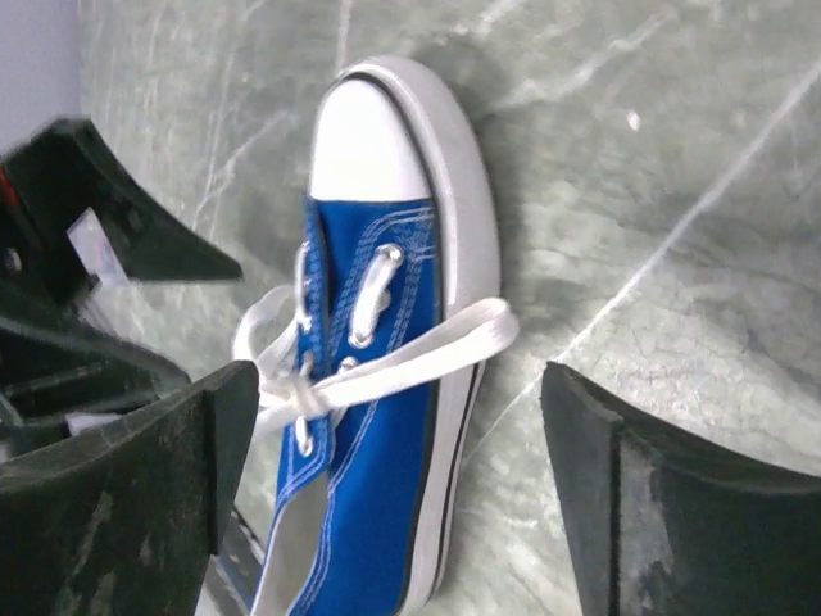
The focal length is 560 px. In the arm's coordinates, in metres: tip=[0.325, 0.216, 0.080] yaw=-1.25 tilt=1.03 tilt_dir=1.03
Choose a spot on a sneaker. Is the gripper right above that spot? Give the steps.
Sneaker: pixel (371, 366)
Where the gripper would land: (565, 333)
Gap right in the picture ~ -0.053 m
Gap up in the picture ~ -0.014 m
Picture right, in the arm's axes = (cos(yaw), sin(yaw)) = (cos(-1.25), sin(-1.25)) = (0.315, -0.949)
Picture up, in the arm's axes = (-sin(yaw), cos(yaw)) = (0.949, 0.315)
Move = gap right * picture right + gap up * picture up = -0.053 * (0.315, -0.949) + (-0.014) * (0.949, 0.315) = (-0.030, 0.046) m
New position = tip + move = (0.325, 0.216) + (-0.030, 0.046) = (0.295, 0.262) m
Distance to move = sqrt((-0.030)**2 + 0.046**2) = 0.055 m
Lined up (within 0.02 m)? 0.055 >= 0.02, so no
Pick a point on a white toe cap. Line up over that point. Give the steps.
White toe cap: pixel (367, 167)
Where the gripper would land: (565, 333)
Gap right in the picture ~ -0.058 m
Gap up in the picture ~ 0.059 m
Picture right, in the arm's axes = (cos(yaw), sin(yaw)) = (cos(-1.25), sin(-1.25)) = (0.315, -0.949)
Picture up, in the arm's axes = (-sin(yaw), cos(yaw)) = (0.949, 0.315)
Move = gap right * picture right + gap up * picture up = -0.058 * (0.315, -0.949) + 0.059 * (0.949, 0.315) = (0.038, 0.074) m
New position = tip + move = (0.325, 0.216) + (0.038, 0.074) = (0.363, 0.290) m
Distance to move = sqrt(0.038**2 + 0.074**2) = 0.083 m
Lined up to begin with (within 0.02 m)? 0.083 >= 0.02, so no
